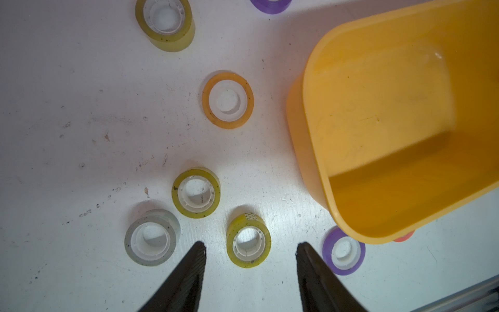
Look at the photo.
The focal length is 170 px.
Q1. Which is safer from a crop that removes the top part of the photo, the purple roll at (350, 261) or the yellowish roll at (196, 210)?
A1. the purple roll

Q2. If rows were numbered upward starting from the bottom edge, which of the yellowish roll at (196, 210) or the purple roll at (350, 261) would be in a lower-numbered row?
A2. the purple roll

Q3. Which way would you flick the purple roll at (350, 261), right or left from the camera's view, to widen its gap to the yellow tape roll at (248, 254)?
A3. right

Q4. If you number the objects in this photo along a horizontal line so that the purple roll at (350, 261) gets a larger number than the yellowish roll at (196, 210), do you start counting from the left or right?
A4. left

